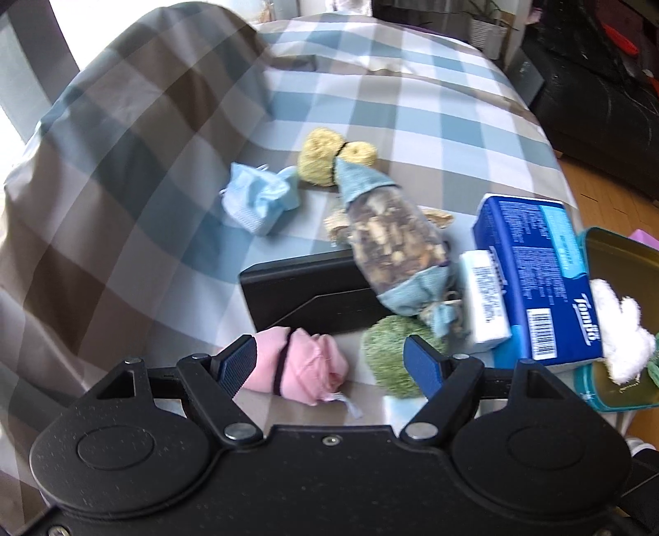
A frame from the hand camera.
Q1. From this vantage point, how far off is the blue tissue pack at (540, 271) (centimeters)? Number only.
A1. 19.9

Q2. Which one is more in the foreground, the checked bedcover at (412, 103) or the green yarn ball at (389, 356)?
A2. green yarn ball

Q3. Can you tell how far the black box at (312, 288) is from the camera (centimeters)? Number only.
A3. 22.1

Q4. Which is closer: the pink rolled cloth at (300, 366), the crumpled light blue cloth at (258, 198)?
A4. pink rolled cloth

